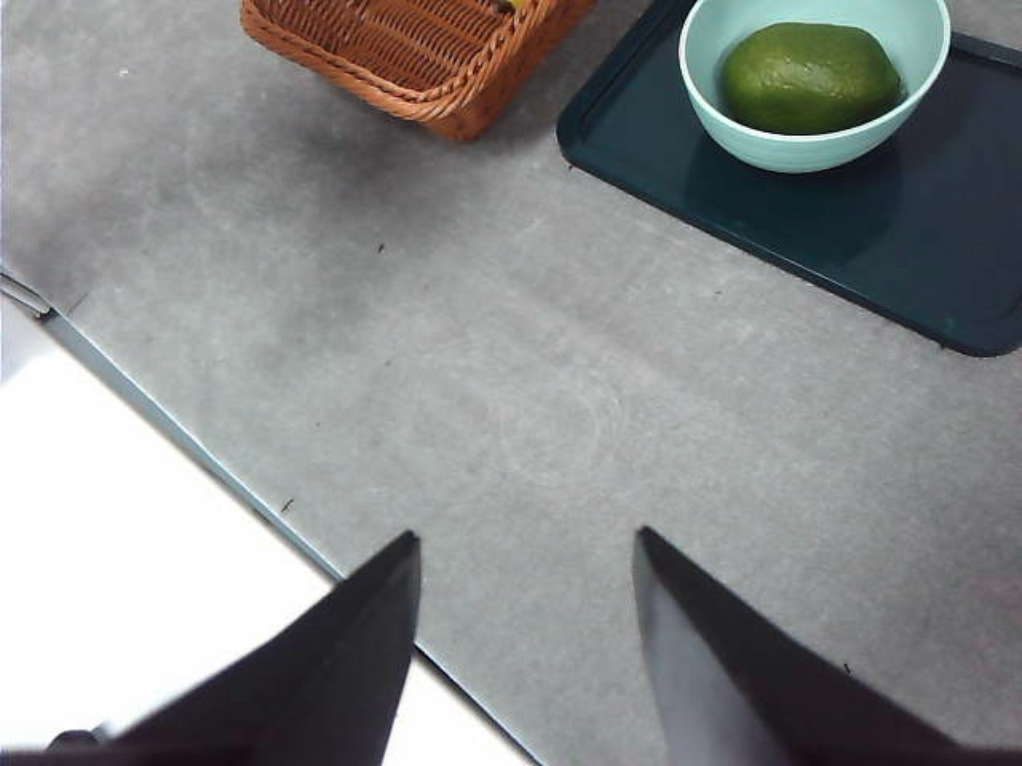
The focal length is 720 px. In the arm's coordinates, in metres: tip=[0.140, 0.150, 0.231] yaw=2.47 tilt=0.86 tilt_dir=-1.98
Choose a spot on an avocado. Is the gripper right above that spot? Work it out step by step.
Avocado: pixel (792, 78)
Spot straight below the gripper: (667, 660)
Gap right in the image: about 0.085 m
Gap up in the image: about 0.253 m
Image right, in the arm's axes = (cos(yaw), sin(yaw)) = (cos(2.47), sin(2.47)) = (-0.783, 0.622)
Image up, in the arm's axes = (-sin(yaw), cos(yaw)) = (-0.622, -0.783)
Move = gap right * image right + gap up * image up = 0.085 * (-0.783, 0.622) + 0.253 * (-0.622, -0.783) = (-0.224, -0.145) m
Goal = tip + move = (0.140, 0.150) + (-0.224, -0.145) = (-0.084, 0.005) m
Distance to move = sqrt((-0.224)^2 + (-0.145)^2) = 0.267 m
Lined up (within 0.02 m)? 0.267 >= 0.02, so no
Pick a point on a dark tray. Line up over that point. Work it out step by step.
Dark tray: pixel (911, 230)
Spot straight below the gripper: (667, 660)
Gap right in the image: about 0.133 m
Gap up in the image: about 0.193 m
Image right, in the arm's axes = (cos(yaw), sin(yaw)) = (cos(2.47), sin(2.47)) = (-0.783, 0.622)
Image up, in the arm's axes = (-sin(yaw), cos(yaw)) = (-0.622, -0.783)
Move = gap right * image right + gap up * image up = 0.133 * (-0.783, 0.622) + 0.193 * (-0.622, -0.783) = (-0.224, -0.068) m
Goal = tip + move = (0.140, 0.150) + (-0.224, -0.068) = (-0.084, 0.082) m
Distance to move = sqrt((-0.224)^2 + (-0.068)^2) = 0.234 m
Lined up before the move (within 0.02 m)? 0.234 >= 0.02, so no
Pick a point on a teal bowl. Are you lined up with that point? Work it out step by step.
Teal bowl: pixel (911, 27)
Spot straight below the gripper: (667, 660)
Gap right in the image: about 0.142 m
Gap up in the image: about 0.273 m
Image right, in the arm's axes = (cos(yaw), sin(yaw)) = (cos(2.47), sin(2.47)) = (-0.783, 0.622)
Image up, in the arm's axes = (-sin(yaw), cos(yaw)) = (-0.622, -0.783)
Move = gap right * image right + gap up * image up = 0.142 * (-0.783, 0.622) + 0.273 * (-0.622, -0.783) = (-0.281, -0.125) m
Goal = tip + move = (0.140, 0.150) + (-0.281, -0.125) = (-0.141, 0.025) m
Distance to move = sqrt((-0.281)^2 + (-0.125)^2) = 0.308 m
Lined up (within 0.02 m)? 0.308 >= 0.02, so no
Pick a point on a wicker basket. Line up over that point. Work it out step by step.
Wicker basket: pixel (441, 64)
Spot straight below the gripper: (667, 660)
Gap right in the image: about -0.111 m
Gap up in the image: about 0.357 m
Image right, in the arm's axes = (cos(yaw), sin(yaw)) = (cos(2.47), sin(2.47)) = (-0.783, 0.622)
Image up, in the arm's axes = (-sin(yaw), cos(yaw)) = (-0.622, -0.783)
Move = gap right * image right + gap up * image up = -0.111 * (-0.783, 0.622) + 0.357 * (-0.622, -0.783) = (-0.135, -0.349) m
Goal = tip + move = (0.140, 0.150) + (-0.135, -0.349) = (0.005, -0.199) m
Distance to move = sqrt((-0.135)^2 + (-0.349)^2) = 0.374 m
Lined up before the move (within 0.02 m)? 0.374 >= 0.02, so no
